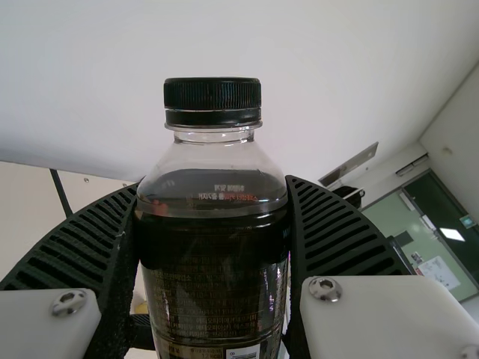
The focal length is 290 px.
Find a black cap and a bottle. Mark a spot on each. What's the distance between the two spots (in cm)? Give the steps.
Black cap: pixel (197, 101), depth ≈ 9.9 cm
Bottle: pixel (212, 224), depth ≈ 9.3 cm
Gap in the image plane ≈ 4.1 cm
Depth gap = 9.9 - 9.3 = 0.6 cm
Straight-line distance = √(gap in the image plane² + depth gap²) = √(4.1² + 0.6²) = 4.1 cm
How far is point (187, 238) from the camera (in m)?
0.09
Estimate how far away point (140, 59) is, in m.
0.54
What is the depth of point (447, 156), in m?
2.21
